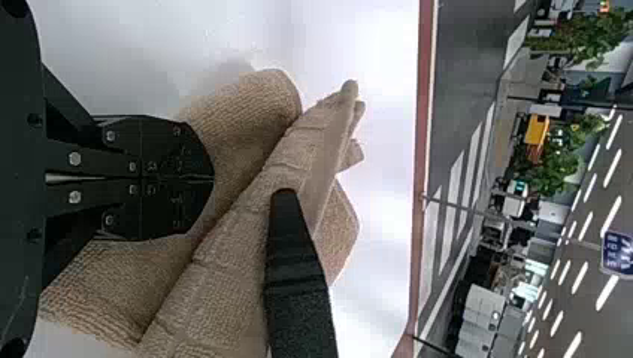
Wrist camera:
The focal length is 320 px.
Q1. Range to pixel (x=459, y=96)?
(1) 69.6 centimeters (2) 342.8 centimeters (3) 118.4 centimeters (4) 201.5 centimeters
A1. 2

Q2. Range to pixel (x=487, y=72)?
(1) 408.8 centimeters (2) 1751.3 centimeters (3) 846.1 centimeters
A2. 1

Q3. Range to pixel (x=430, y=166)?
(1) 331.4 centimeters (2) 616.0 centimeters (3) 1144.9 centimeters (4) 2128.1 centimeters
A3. 1

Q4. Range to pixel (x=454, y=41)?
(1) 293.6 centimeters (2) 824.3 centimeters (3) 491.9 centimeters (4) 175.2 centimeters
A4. 1

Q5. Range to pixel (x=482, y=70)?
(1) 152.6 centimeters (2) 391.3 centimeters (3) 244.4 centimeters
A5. 2

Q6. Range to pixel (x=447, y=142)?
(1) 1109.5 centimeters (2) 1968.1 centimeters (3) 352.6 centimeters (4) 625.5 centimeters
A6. 3

